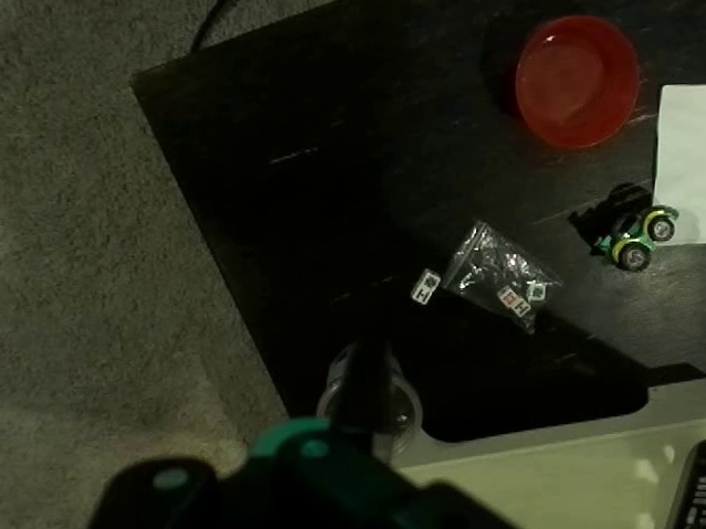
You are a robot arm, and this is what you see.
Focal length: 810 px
Q: closer to camera: point (218,408) or point (465,320)? Tell me briefly.
A: Point (465,320), by the look of it.
Q: please estimate depth for the black worktop near (322,160)
I need it in millimeters. Tell me briefly.
A: It's roughly 806 millimeters from the lens.
Q: Report the point-to-point distance between point (332,468) and point (686,137). I need it in millimeters. Tell me briefly.
A: It comes to 791 millimeters.
